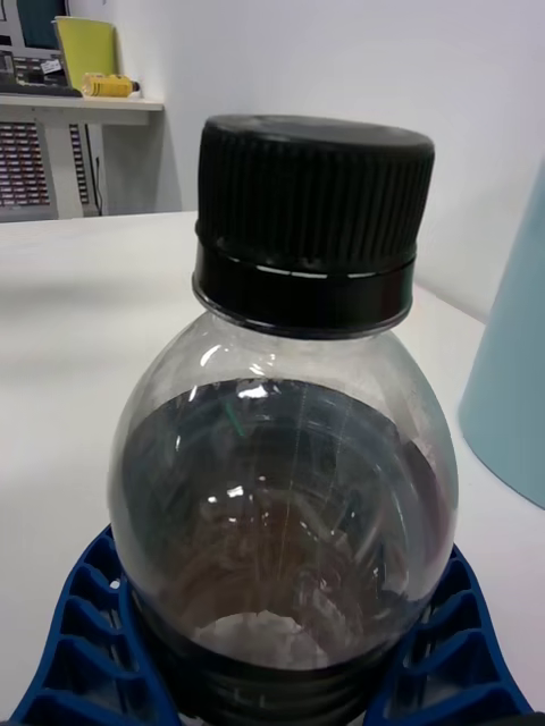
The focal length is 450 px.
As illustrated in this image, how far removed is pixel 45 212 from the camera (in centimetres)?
292.4

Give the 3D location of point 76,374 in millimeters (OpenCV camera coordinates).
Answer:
(-139, 6, 324)

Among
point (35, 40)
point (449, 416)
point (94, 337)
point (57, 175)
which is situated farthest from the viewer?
point (35, 40)

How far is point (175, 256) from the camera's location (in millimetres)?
542

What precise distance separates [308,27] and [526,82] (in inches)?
14.91

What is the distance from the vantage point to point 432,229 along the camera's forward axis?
49.4cm

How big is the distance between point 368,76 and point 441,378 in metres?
0.40

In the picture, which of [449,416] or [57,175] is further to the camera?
[57,175]

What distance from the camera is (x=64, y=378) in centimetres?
31.9

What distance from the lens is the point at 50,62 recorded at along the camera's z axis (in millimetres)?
1923

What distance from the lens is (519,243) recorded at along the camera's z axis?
24.0 cm

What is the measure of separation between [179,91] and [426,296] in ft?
3.25

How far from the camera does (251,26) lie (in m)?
0.76

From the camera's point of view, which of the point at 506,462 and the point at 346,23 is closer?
the point at 506,462

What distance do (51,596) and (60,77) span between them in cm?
233.1

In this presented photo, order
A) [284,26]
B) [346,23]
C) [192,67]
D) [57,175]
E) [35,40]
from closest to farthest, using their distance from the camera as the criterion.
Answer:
[346,23] → [284,26] → [192,67] → [57,175] → [35,40]

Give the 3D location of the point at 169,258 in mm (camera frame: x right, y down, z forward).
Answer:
(-118, -131, 537)

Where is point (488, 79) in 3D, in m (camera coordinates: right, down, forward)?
(0.200, -0.260, 0.399)

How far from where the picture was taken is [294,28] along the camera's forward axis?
2.121 ft

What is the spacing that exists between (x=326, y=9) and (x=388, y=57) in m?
0.15

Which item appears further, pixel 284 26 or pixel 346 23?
pixel 284 26

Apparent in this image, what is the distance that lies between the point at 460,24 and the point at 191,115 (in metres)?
0.84

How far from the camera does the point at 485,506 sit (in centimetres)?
24.5
